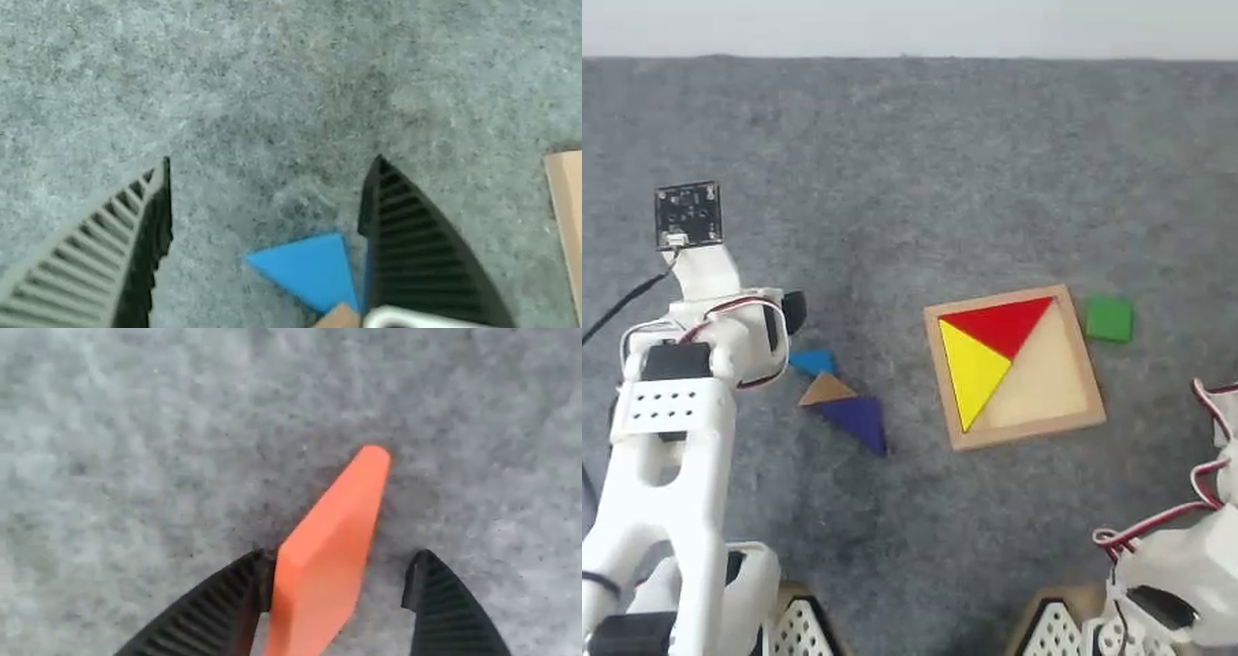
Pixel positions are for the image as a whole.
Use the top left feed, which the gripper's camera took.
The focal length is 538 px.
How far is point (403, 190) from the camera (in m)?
0.114
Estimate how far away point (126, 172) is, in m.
0.185
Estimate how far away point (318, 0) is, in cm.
20.4
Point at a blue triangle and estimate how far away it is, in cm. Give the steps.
Location: (312, 270)
Opposite edges: (292, 242), (309, 305)
Size in the image = sqrt((309 - 292)^2 + (305 - 242)^2) = 65 px
True size: about 2.0 cm
Depth = focal length * true size / size in the image = 538 * 2.0 / 65 = 16.6 cm
